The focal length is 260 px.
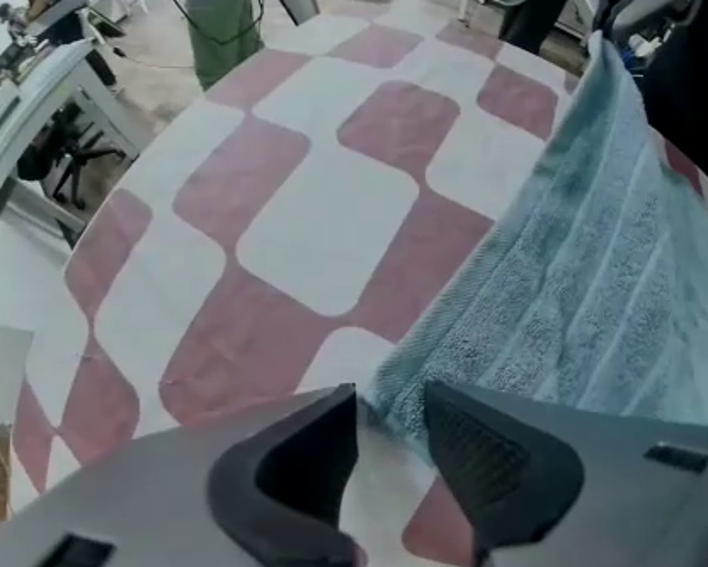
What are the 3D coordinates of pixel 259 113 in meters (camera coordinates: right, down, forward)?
(-0.073, -0.123, 0.162)

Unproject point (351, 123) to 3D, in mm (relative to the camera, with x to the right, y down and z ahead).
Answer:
(-4, -107, 152)

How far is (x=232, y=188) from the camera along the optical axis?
14.6 cm

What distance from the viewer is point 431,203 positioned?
5.23 inches

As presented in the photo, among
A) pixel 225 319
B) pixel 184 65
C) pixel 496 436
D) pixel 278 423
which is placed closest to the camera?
pixel 496 436

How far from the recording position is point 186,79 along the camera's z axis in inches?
53.71

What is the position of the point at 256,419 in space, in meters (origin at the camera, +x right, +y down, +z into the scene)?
(-0.034, 0.046, 0.082)

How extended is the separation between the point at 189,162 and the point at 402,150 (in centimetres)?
14.7

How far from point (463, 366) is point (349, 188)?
113 mm

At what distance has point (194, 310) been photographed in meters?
0.129

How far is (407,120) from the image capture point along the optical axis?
0.491 feet

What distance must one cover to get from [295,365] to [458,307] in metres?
0.083

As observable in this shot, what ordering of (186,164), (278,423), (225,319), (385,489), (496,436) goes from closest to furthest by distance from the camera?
(496,436), (278,423), (385,489), (225,319), (186,164)

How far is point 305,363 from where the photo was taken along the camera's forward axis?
0.119 meters

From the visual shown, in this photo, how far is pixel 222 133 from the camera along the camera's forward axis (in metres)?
0.160

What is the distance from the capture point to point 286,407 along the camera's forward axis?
9.2cm

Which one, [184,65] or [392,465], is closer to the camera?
[392,465]

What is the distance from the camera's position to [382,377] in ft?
0.387

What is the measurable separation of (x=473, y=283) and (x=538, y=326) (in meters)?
0.041

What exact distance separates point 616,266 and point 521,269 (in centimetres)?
6.6

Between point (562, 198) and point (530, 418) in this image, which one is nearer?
point (530, 418)

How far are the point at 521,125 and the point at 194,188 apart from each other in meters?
0.236

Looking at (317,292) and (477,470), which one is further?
(317,292)
